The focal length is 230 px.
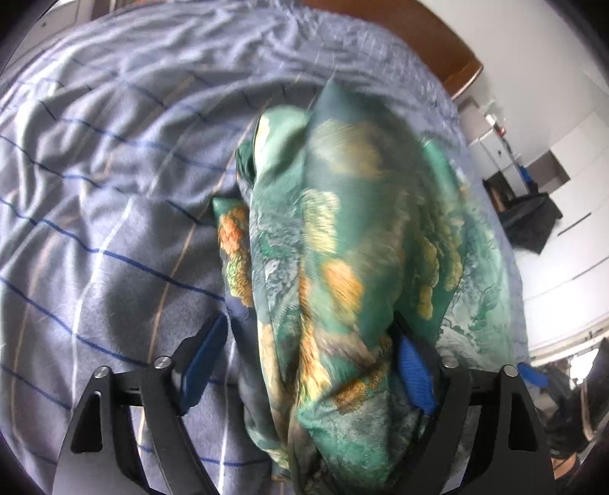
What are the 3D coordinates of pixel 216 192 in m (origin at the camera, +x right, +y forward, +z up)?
(-0.056, 0.143, 0.039)

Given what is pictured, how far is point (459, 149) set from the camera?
0.778 m

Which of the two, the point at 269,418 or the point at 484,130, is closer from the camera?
the point at 269,418

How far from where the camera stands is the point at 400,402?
0.077 meters

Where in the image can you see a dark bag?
(529, 217)

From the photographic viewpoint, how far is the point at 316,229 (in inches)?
3.19

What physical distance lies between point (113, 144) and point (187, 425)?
178 mm

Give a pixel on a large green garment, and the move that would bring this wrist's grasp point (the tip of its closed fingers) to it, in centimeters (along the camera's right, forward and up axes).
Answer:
[342,229], offset (1.4, -5.3, 4.3)

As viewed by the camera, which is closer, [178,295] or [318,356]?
[318,356]

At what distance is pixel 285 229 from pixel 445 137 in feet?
3.102

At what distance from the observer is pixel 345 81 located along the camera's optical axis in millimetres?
375

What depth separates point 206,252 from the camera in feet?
0.410

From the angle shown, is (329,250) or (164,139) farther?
(164,139)

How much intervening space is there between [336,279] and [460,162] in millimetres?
844

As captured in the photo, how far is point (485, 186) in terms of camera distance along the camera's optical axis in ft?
5.455

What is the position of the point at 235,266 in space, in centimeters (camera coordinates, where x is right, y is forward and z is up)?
(-3.3, 11.3, -0.7)

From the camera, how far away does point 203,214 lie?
0.133 m

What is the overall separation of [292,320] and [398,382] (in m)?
0.054

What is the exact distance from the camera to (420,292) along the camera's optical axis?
11.2 centimetres
